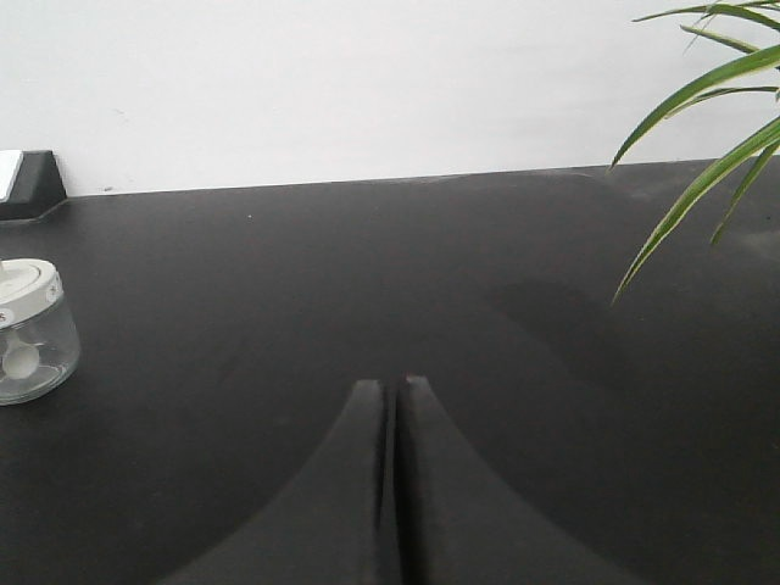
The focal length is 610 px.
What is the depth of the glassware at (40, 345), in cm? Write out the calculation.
True size ≈ 9.4 cm
Edge pixels: (40, 260), (40, 396)
Size in pixels = 396 - 260 = 136 px
Distance = focal length · true size / size in pixels = 610 · 9.4 / 136 = 42.2 cm
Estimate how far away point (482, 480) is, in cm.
8.1
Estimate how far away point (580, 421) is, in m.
0.357
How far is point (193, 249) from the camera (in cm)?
60.0
